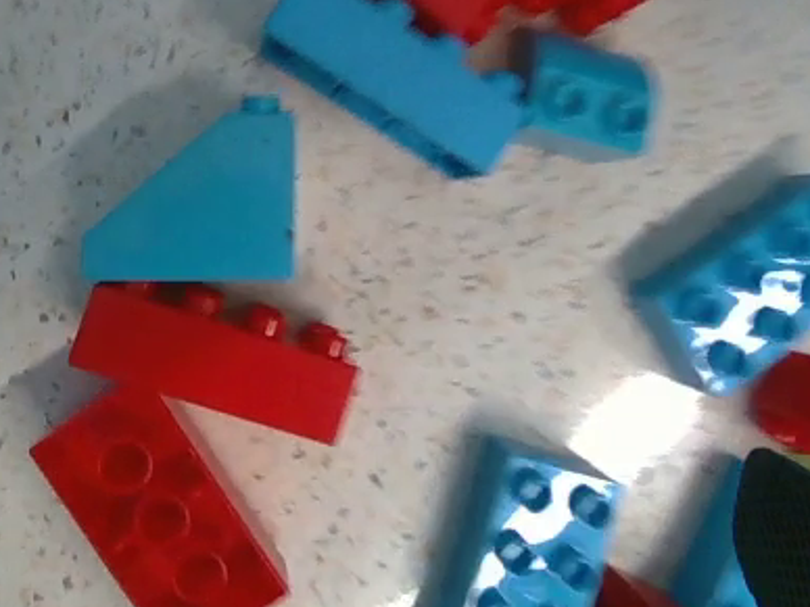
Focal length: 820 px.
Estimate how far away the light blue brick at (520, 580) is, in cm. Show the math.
Actual span ≈ 3.9 cm
Endpoints: (446, 557), (593, 603)
Span in the image = sqrt((593 - 446)^2 + (603 - 557)^2) = 154 px
Distance = focal length * actual span / span in the image = 820 * 3.9 / 154 = 20.8 cm
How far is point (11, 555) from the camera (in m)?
0.207
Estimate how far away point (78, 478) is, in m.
0.188
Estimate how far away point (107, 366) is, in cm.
18.1
